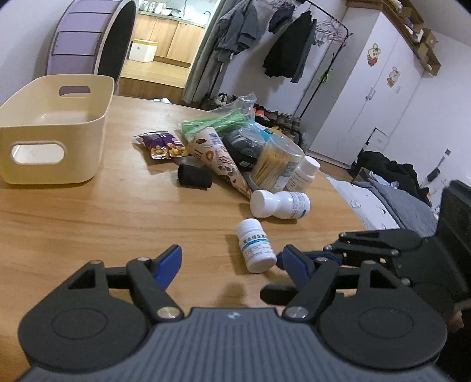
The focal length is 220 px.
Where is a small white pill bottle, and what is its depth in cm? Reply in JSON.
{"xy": [255, 246], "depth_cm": 19.1}
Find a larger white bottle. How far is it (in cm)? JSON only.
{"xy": [280, 204], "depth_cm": 25.0}
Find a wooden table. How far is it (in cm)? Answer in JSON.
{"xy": [88, 217], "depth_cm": 16.5}
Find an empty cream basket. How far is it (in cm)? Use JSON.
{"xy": [56, 132], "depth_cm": 13.2}
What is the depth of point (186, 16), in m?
2.690
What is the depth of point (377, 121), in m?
2.025
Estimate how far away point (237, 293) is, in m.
0.171
